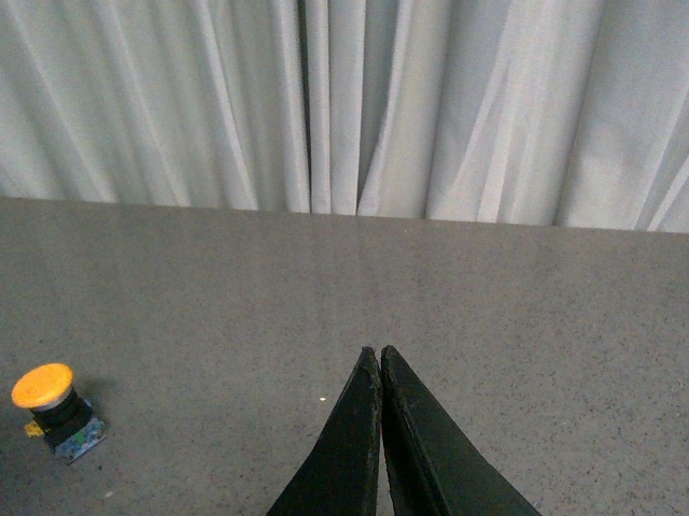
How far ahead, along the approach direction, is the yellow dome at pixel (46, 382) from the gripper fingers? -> 5.8 inches
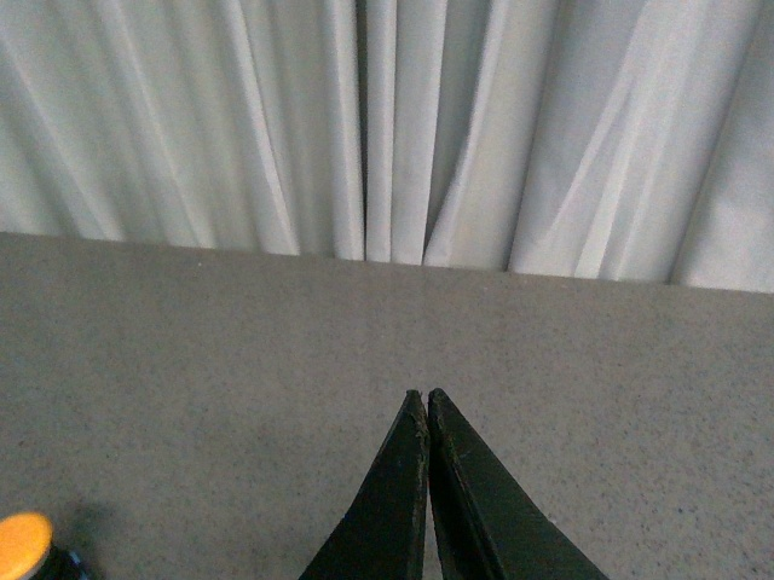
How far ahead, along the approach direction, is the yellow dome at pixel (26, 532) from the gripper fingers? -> 3.1 inches
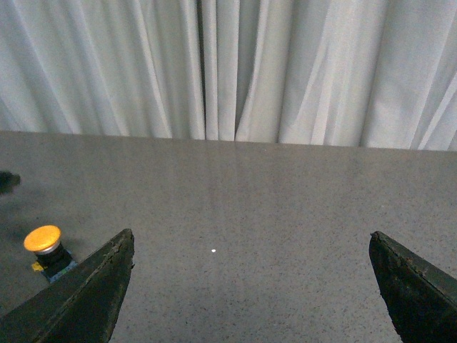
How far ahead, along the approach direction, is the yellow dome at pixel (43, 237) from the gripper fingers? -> 7.0 inches
